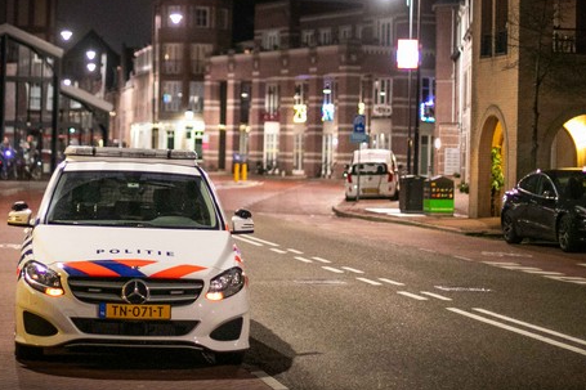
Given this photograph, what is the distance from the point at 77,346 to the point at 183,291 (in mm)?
938

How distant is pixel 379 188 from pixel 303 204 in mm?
4789

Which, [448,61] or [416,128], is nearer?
[416,128]

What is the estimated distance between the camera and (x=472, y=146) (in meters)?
38.1

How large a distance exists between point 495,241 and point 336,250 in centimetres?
540

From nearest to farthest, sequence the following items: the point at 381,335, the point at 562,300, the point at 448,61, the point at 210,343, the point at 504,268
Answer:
the point at 210,343
the point at 381,335
the point at 562,300
the point at 504,268
the point at 448,61

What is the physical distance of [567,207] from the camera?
2515 centimetres

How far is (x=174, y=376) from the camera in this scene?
34.2ft

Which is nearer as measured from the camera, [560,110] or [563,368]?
[563,368]

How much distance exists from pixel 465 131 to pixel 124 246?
49.8 meters

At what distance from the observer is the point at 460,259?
2327cm

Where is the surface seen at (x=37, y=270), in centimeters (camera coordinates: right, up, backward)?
(-199, -59, -1041)

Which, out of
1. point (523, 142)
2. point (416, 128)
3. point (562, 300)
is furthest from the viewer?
point (416, 128)

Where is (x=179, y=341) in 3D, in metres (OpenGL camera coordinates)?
(-0.88, -1.14, -10.30)

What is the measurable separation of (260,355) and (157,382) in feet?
5.37

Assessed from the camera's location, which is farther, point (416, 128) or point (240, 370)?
point (416, 128)

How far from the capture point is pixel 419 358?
11463 millimetres

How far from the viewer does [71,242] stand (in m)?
10.7

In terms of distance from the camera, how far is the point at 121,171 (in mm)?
12063

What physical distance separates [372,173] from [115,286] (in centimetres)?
4275

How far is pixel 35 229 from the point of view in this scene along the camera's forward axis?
36.9ft

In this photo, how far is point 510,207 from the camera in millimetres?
27797

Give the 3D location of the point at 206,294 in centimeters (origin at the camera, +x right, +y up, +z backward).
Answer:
(-68, -78, -1041)
